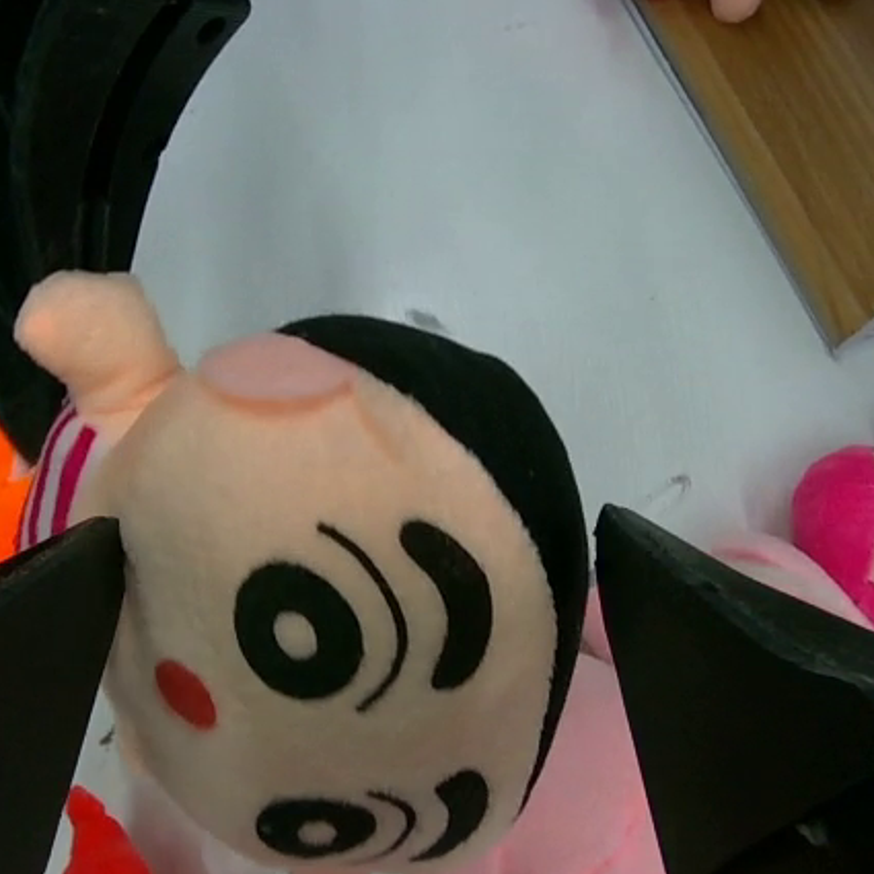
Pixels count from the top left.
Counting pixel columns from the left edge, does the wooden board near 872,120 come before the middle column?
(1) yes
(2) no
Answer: 2
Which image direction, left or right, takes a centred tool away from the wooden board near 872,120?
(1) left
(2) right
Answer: 1
